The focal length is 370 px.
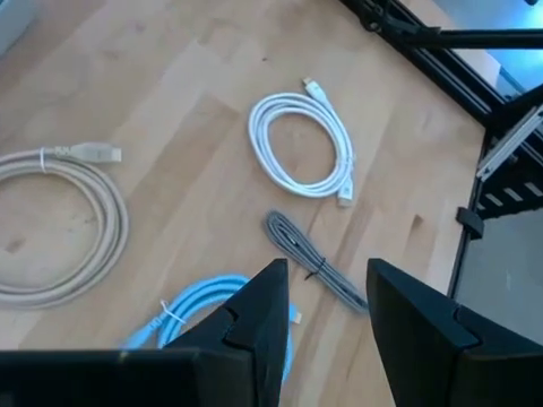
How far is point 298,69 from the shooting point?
504 mm

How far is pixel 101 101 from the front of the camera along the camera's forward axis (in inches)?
15.27

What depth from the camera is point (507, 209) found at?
2.522ft

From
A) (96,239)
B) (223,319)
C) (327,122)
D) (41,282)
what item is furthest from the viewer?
(327,122)

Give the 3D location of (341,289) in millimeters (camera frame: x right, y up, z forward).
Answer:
(82, -102, 425)

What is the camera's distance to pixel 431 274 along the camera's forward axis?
50.4 cm

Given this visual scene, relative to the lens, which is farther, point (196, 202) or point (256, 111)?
point (256, 111)

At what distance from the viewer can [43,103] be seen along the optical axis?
0.366 metres

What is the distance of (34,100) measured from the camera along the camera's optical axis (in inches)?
14.31

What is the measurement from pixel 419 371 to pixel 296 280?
0.354 metres

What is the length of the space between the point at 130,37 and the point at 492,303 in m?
1.926

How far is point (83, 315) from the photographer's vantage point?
13.05 inches

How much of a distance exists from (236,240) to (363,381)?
0.223 m

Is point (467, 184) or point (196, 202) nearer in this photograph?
point (196, 202)

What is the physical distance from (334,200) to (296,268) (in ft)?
0.344

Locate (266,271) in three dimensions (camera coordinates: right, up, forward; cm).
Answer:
(-0.1, -1.8, 9.7)

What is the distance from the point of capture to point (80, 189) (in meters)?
0.358
